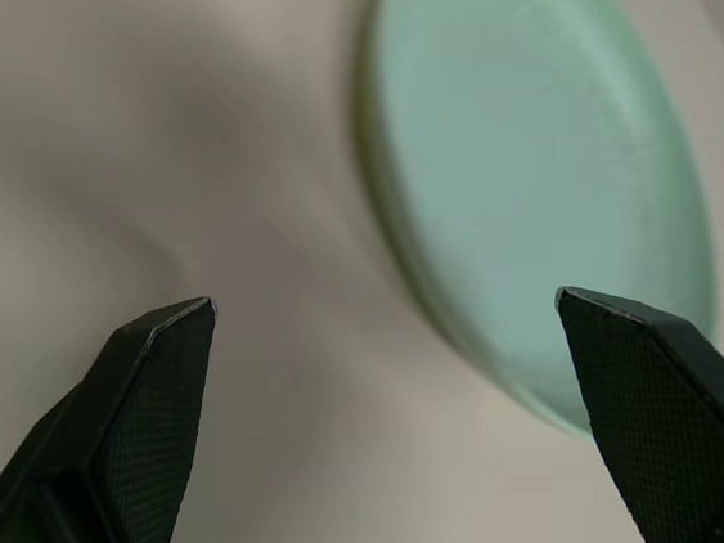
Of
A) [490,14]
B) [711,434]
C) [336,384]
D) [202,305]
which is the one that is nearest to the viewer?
[711,434]

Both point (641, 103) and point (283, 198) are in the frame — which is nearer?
point (283, 198)

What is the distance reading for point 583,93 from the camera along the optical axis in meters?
0.23

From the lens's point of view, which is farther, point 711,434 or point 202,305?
point 202,305

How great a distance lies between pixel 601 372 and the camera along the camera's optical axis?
8.8 cm

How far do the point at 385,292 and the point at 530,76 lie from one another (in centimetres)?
12.4

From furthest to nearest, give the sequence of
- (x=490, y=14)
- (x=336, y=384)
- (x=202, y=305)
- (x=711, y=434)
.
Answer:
1. (x=490, y=14)
2. (x=336, y=384)
3. (x=202, y=305)
4. (x=711, y=434)

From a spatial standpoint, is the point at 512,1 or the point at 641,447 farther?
the point at 512,1

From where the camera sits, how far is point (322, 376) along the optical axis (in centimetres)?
12.9

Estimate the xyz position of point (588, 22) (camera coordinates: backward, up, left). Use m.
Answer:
(-0.237, 0.114, -0.104)

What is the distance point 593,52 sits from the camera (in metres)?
0.24

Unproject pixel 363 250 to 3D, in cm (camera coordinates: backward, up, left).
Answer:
(-14.8, 0.6, 0.0)

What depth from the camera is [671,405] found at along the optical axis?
69mm

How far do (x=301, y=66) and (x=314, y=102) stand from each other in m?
0.01

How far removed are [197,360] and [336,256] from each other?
0.06 m

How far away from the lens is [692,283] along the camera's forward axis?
23.9cm

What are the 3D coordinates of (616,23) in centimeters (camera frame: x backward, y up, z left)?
(-25.1, 12.0, -12.3)

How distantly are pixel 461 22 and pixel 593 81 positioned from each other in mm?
91

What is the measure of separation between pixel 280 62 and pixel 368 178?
41 mm

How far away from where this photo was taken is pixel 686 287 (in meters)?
0.24

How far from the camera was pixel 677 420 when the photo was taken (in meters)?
0.07

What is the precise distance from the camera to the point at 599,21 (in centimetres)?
24.2

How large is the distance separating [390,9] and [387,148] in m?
0.05
